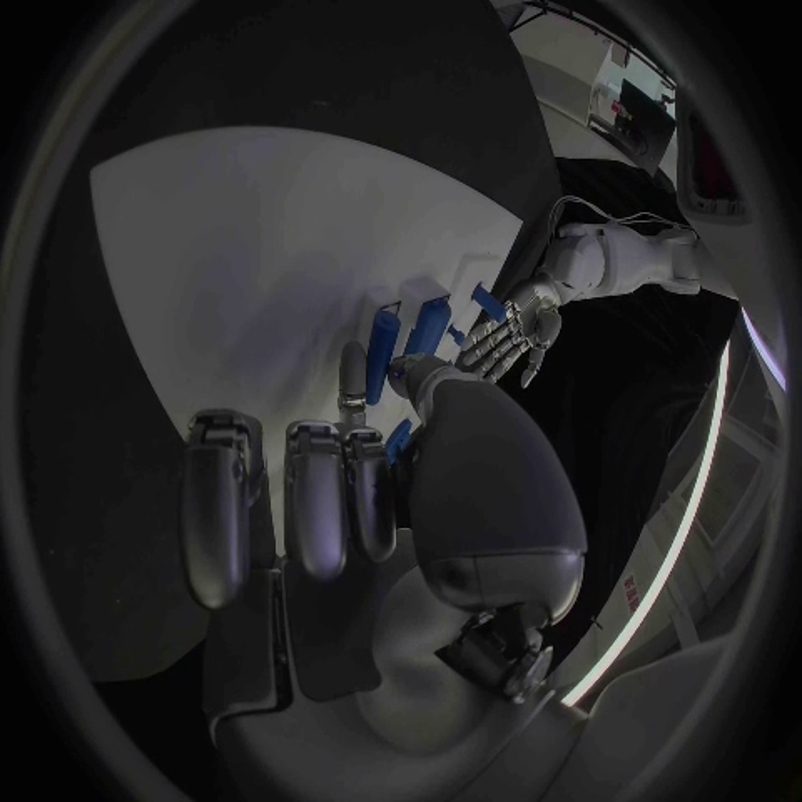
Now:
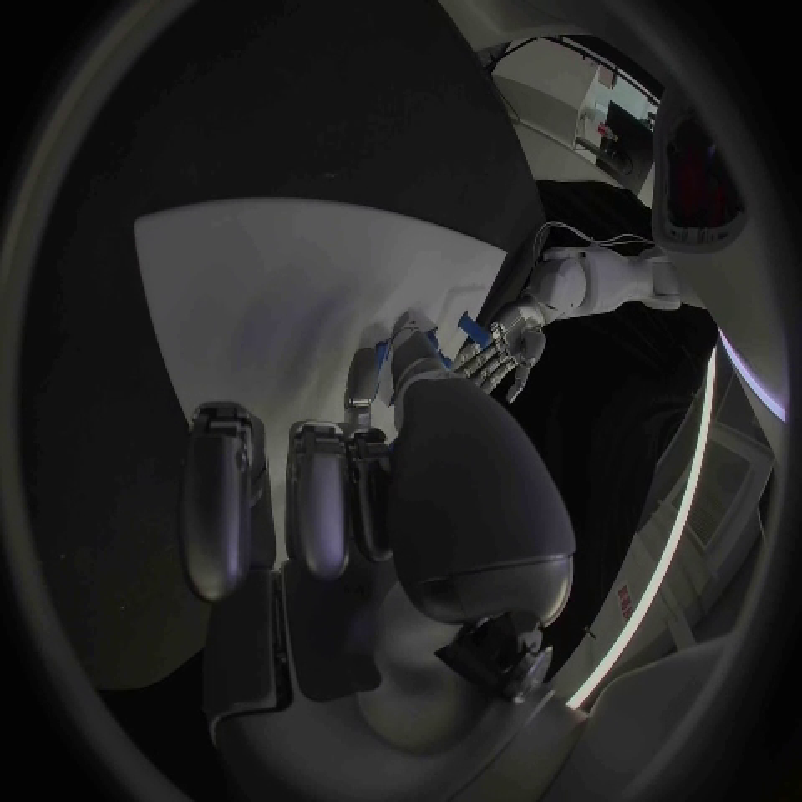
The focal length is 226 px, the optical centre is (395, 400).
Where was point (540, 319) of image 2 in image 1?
[556, 299]
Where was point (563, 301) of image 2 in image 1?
[581, 280]
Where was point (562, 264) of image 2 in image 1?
[579, 241]
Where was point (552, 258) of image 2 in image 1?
[568, 234]
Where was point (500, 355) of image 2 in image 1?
[513, 335]
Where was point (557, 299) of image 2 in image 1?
[574, 278]
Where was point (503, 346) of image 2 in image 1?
[517, 326]
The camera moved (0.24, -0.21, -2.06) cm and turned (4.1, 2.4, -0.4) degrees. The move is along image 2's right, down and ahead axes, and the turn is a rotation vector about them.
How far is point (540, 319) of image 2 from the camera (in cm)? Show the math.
In image 1: (556, 299)
Lens distortion: too large to triangulate
Estimated depth: about 39.2 cm
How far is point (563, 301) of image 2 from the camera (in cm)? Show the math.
In image 1: (581, 280)
Lens distortion: too large to triangulate
Estimated depth: about 35.2 cm
